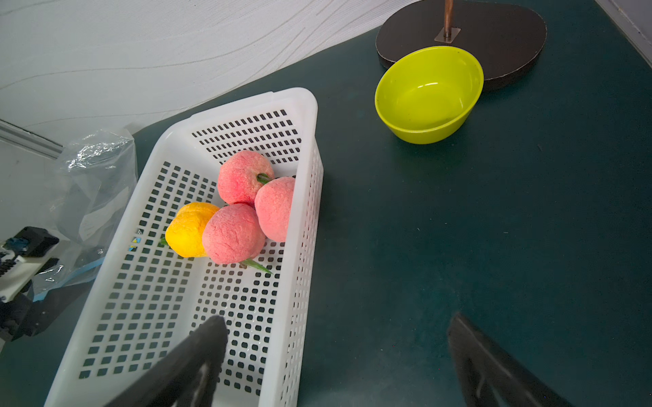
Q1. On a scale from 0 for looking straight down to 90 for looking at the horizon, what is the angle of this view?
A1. Approx. 33°

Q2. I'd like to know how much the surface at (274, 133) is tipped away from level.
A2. Approx. 79°

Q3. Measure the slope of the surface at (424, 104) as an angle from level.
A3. Approx. 11°

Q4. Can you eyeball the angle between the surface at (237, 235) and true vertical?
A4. Approx. 41°

